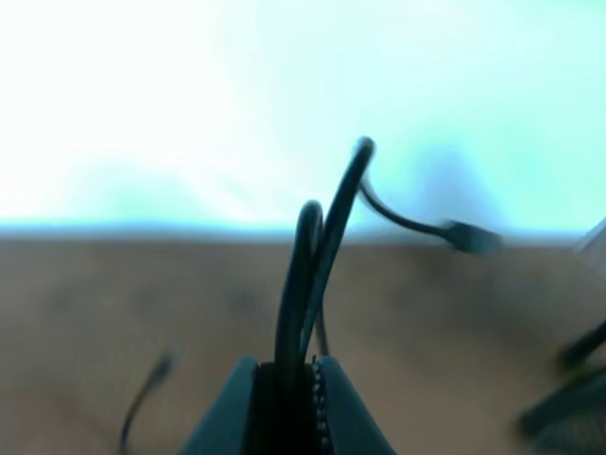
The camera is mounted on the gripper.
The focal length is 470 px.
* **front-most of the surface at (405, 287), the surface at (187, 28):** surface at (187, 28)
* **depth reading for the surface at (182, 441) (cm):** 43.6
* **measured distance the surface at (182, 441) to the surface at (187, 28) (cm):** 37.3
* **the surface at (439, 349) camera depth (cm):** 56.8
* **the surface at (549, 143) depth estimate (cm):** 57.3
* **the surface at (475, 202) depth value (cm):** 63.5
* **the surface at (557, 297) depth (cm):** 67.1
